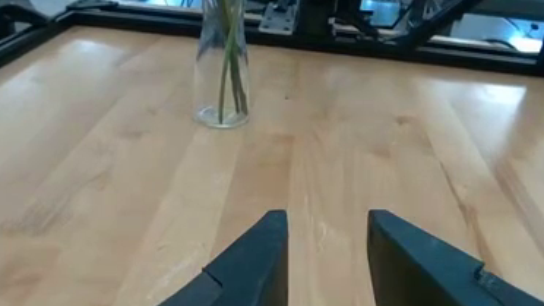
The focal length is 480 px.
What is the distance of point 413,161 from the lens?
447 mm

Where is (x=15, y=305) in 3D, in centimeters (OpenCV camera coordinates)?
(-14.3, 8.5, 26.6)

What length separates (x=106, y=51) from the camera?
0.63 m

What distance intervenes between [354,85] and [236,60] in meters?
0.21

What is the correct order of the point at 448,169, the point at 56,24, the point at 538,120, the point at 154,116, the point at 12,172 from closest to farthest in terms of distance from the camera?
the point at 12,172 → the point at 448,169 → the point at 154,116 → the point at 538,120 → the point at 56,24

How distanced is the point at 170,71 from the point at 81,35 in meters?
0.18

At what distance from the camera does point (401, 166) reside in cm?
43.6

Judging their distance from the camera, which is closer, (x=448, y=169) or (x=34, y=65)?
(x=448, y=169)

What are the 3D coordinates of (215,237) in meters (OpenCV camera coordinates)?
(-0.039, 0.059, 0.329)

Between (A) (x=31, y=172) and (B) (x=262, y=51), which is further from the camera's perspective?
(B) (x=262, y=51)

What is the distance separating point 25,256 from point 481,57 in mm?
664

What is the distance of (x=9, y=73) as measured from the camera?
1.792 feet

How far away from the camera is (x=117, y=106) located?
19.48 inches

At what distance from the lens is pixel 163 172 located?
39.6 cm

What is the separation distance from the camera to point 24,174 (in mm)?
375

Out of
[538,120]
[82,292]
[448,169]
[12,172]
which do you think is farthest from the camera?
[538,120]

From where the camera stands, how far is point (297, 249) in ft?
1.07

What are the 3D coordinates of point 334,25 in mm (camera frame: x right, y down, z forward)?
(98, -200, 743)

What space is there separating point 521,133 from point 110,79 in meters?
0.47

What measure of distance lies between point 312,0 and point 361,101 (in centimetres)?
21.4

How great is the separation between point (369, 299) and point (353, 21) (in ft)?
1.76

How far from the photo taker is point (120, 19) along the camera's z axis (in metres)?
0.73

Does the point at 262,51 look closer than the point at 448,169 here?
No
